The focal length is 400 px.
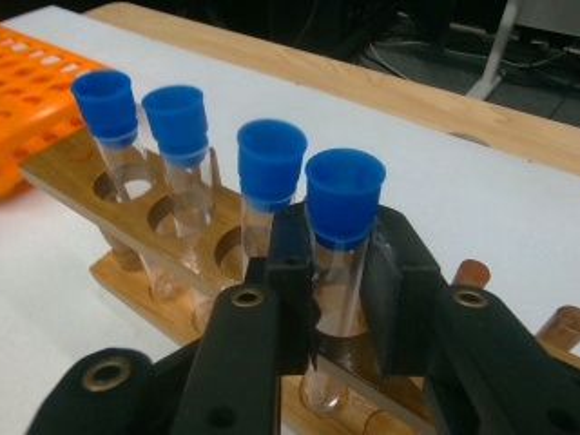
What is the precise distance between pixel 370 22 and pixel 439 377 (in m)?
1.938

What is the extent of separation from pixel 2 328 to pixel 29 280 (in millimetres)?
30

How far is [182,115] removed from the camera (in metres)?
0.102

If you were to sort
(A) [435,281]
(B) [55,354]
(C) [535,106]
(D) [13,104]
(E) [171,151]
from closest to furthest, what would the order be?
(A) [435,281] → (E) [171,151] → (B) [55,354] → (D) [13,104] → (C) [535,106]

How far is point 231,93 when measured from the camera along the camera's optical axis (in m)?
0.351

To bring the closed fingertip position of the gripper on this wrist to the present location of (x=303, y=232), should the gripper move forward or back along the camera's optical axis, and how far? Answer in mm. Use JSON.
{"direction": "back", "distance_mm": 30}

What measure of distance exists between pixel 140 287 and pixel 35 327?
0.059 m

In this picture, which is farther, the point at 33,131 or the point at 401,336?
the point at 33,131

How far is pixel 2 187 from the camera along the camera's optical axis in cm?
25.2

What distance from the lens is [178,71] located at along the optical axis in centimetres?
38.4

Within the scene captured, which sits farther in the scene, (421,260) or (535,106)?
(535,106)

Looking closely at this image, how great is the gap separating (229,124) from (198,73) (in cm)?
9.7

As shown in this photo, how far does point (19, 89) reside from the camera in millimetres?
277

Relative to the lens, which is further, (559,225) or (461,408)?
(559,225)

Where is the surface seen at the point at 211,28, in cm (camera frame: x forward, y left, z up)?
(50.6, 10.1, 24.4)

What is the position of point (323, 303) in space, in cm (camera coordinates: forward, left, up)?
(8.4, -0.7, -1.8)

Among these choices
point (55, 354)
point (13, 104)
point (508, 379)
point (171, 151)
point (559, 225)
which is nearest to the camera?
point (508, 379)

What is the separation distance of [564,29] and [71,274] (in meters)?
1.646

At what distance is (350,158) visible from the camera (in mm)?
71

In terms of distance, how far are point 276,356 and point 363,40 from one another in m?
1.898

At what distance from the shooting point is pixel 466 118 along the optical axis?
347 millimetres

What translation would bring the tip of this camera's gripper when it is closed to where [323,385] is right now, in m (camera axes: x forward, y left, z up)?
(0.026, -0.001, -0.052)

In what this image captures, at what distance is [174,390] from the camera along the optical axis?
0.064m

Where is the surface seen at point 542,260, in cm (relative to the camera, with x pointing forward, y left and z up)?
(21.5, -14.1, -2.4)

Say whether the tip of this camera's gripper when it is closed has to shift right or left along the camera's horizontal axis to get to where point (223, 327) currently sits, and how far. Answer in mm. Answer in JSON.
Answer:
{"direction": "left", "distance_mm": 21}

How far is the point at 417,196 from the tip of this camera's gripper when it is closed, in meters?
0.160

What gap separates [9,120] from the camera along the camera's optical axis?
24.5 centimetres
